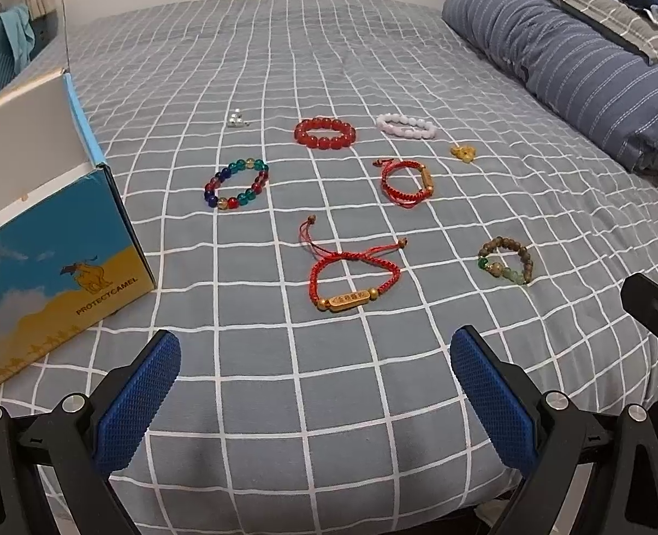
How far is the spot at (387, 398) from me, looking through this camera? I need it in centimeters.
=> Somewhere near 19.2 centimeters.
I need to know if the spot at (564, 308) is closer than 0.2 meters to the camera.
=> no
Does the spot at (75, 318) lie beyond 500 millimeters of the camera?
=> no
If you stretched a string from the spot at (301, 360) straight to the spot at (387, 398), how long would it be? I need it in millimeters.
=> Best guess: 59 millimeters.
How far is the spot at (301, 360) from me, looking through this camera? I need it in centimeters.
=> The depth is 20.4 centimeters.
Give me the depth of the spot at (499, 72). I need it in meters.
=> Close to 0.712 meters.
